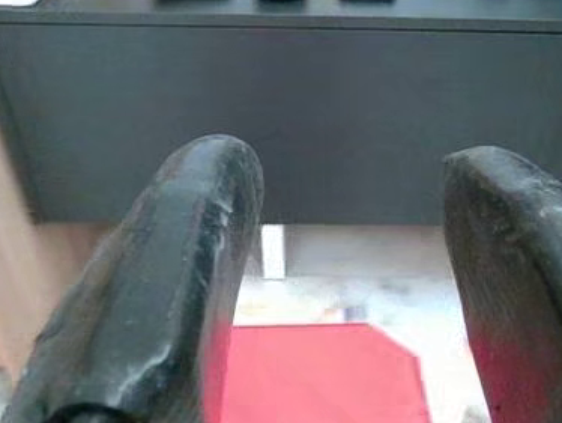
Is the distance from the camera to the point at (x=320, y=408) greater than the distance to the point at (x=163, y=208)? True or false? true
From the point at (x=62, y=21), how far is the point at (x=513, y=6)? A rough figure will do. 59 cm
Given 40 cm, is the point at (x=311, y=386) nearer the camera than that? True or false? false
